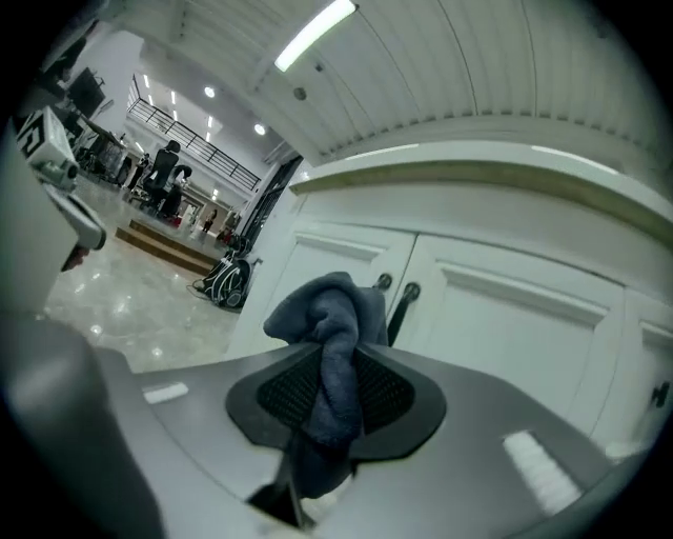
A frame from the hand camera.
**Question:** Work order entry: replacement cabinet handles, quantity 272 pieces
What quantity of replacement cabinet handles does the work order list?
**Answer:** The work order lists 272 pieces.

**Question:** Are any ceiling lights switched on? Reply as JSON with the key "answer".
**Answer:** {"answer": "yes"}

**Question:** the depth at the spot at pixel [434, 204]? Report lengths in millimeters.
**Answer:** Seen from the camera, the spot at pixel [434, 204] lies at a depth of 184mm.

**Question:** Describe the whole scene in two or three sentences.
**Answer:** A gripper holds a dark blue-grey cloth in front of white cabinets with dark handles. Behind it is a large, bright indoor space with a shiny floor, a black office chair on a raised area and a black-and-white bag on the floor. Lights shine from the ceiling, and a railing runs along an upper level.

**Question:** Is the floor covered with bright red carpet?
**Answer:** No, it isn't.

